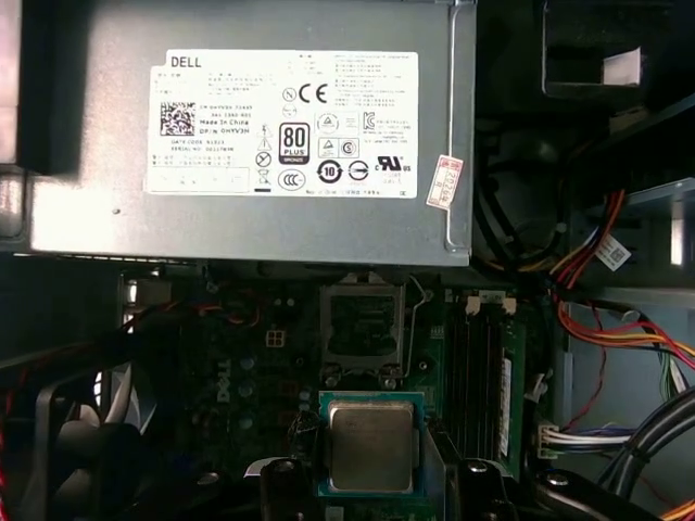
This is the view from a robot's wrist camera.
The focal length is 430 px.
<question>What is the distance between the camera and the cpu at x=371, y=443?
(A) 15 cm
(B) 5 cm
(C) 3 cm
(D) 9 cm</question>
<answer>(A)</answer>
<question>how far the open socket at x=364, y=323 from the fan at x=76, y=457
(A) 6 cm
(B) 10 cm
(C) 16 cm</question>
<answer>(C)</answer>
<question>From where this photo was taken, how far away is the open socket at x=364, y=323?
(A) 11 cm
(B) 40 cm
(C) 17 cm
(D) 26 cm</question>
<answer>(D)</answer>
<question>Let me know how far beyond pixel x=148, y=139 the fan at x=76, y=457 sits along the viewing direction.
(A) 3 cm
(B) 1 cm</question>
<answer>(A)</answer>
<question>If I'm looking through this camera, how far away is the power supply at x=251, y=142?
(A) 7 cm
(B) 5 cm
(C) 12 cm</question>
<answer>(C)</answer>
